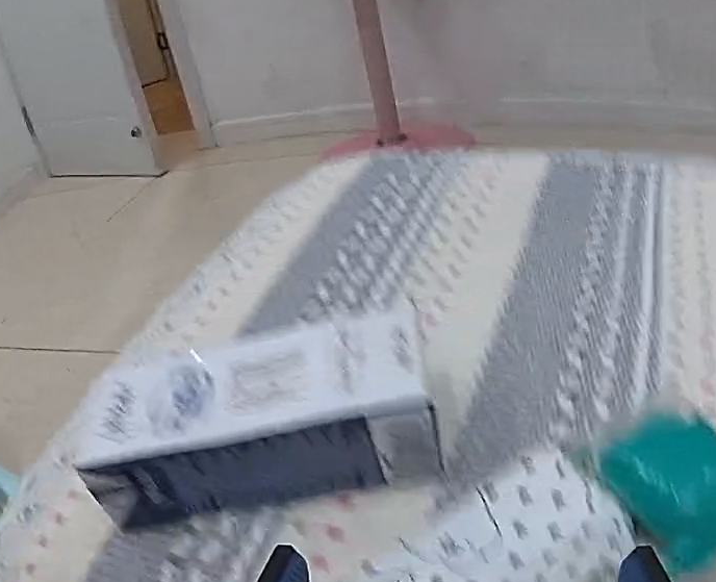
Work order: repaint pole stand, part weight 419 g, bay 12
[request] Measured from the camera, is the point at column 205, row 171 farther than the point at column 431, row 542? True or false?
[reply] True
[request] Tell me how far it is between the point at column 205, row 171 and the teal packet at column 689, row 486.
[reply] 1.728 m
[request] how much further is the point at column 223, row 140 than the point at column 7, row 289 from the cam
[reply] 0.375 m
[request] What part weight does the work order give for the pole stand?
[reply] 419 g
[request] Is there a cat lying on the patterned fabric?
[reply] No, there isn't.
[request] Am I right that the point at column 156, row 501 is closer to the camera than the teal packet at column 689, row 486, or not? True or false?
[reply] False
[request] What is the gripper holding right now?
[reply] The gripper doesn't appear to be holding anything.
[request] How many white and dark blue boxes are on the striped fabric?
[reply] There is one box.
